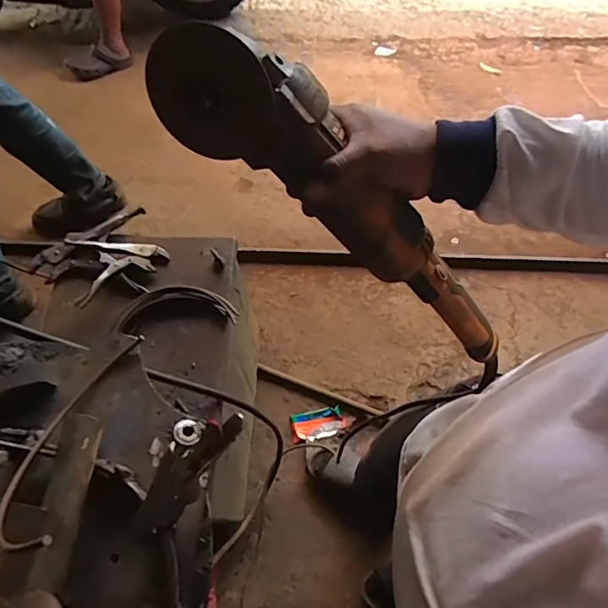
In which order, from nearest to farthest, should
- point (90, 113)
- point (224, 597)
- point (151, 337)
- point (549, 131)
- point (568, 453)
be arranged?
1. point (568, 453)
2. point (549, 131)
3. point (151, 337)
4. point (224, 597)
5. point (90, 113)

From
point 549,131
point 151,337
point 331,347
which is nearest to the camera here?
point 549,131

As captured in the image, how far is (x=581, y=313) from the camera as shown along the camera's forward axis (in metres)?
1.372

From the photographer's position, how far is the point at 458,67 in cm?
205.1

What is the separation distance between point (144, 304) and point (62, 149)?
718 mm

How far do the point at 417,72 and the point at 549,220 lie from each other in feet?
6.134

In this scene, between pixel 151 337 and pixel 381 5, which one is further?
pixel 381 5

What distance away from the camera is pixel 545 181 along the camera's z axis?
1.214ft

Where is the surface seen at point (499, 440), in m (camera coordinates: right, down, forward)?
(0.115, 0.080, 0.296)

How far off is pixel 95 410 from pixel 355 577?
2.863 feet

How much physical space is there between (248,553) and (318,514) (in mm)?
184

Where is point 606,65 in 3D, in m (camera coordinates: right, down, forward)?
(1.189, -0.936, 1.984)

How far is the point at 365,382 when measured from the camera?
133.2 cm

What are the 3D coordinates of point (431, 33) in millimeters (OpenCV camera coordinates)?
(526, -1118, 2086)

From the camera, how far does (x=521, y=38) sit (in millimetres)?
2121

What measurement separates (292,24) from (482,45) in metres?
0.804

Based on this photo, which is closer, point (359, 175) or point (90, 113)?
point (359, 175)

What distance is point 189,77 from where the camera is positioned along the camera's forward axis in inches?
13.33

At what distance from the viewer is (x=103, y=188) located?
4.873 ft

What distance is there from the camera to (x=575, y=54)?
204.7 centimetres

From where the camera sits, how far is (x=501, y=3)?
7.171ft

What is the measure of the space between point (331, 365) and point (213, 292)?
0.550 metres

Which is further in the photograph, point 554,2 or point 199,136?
point 554,2
